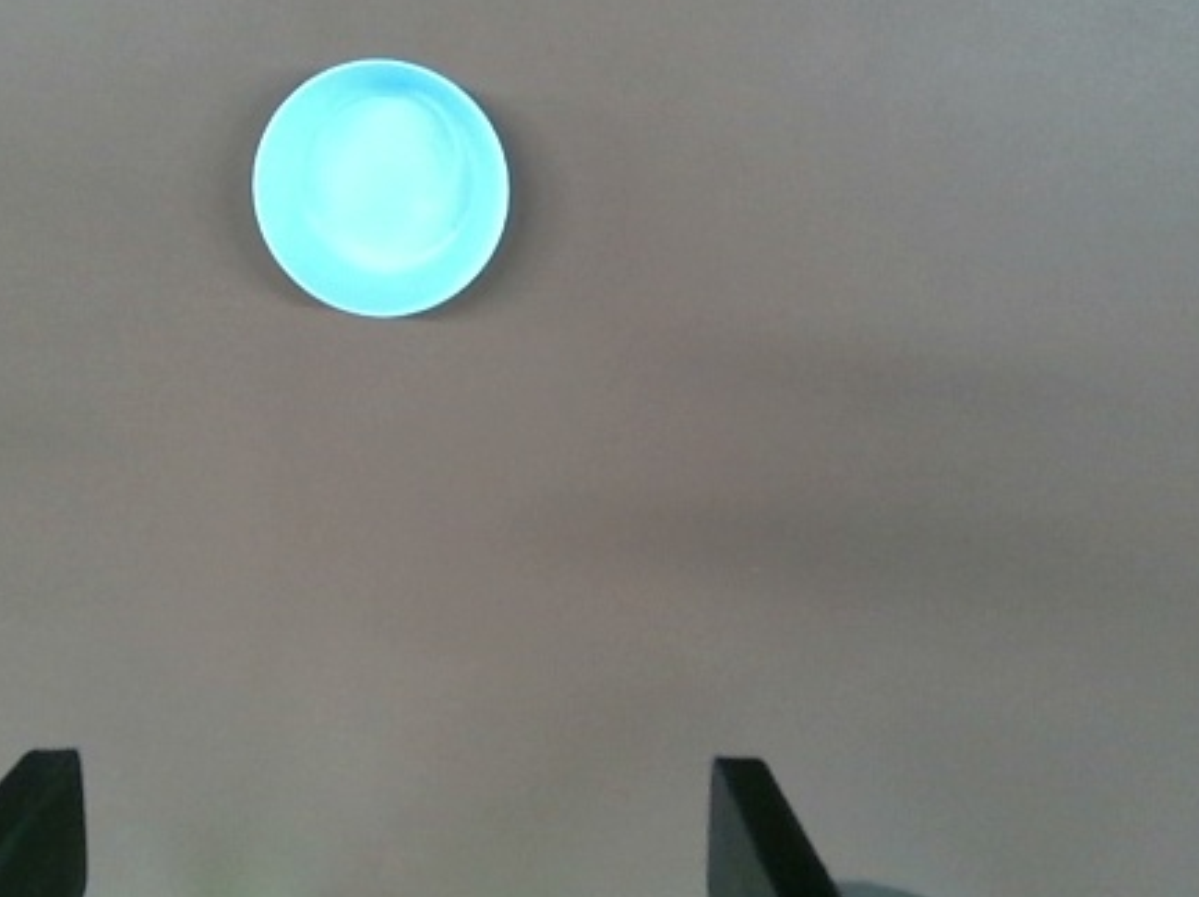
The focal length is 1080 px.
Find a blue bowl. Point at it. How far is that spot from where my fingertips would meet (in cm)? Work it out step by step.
Where the fingertips would meet: pixel (407, 782), depth ≈ 16.4 cm
Blue bowl: pixel (380, 167), depth ≈ 53.8 cm
Ahead = object depth - fingertip depth = 53.8 - 16.4 = 37.4 cm
Right of the fingertips ≈ -3.8 cm
Down from the fingertips ≈ -17.2 cm
Total distance = √(ahead² + right² + down²) = √(37.4² + (-3.8)² + (-17.2)²) = 41.3 cm
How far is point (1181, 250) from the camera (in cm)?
55.6
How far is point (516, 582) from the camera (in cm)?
61.1
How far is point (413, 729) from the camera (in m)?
0.64
